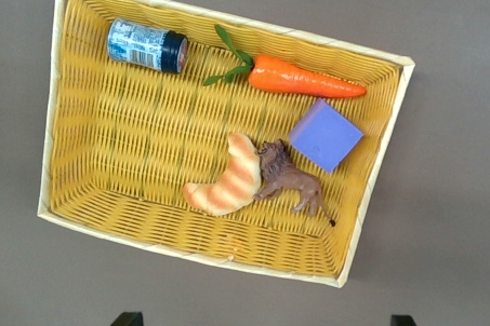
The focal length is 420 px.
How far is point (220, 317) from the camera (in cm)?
61.1
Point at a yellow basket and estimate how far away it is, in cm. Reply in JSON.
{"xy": [136, 132], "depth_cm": 53.8}
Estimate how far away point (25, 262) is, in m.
0.585
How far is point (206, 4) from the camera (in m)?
0.503
